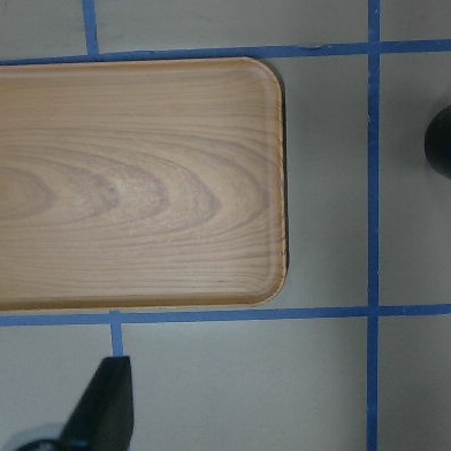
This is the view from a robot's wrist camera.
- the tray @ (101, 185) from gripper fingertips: 14.1 inches
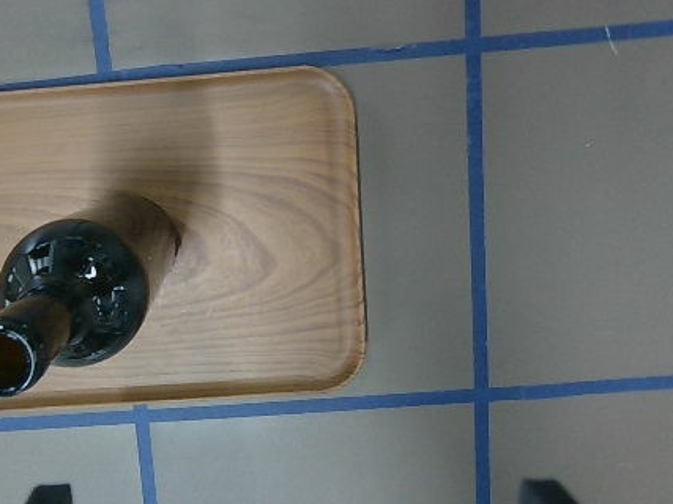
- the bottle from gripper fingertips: 7.8 inches
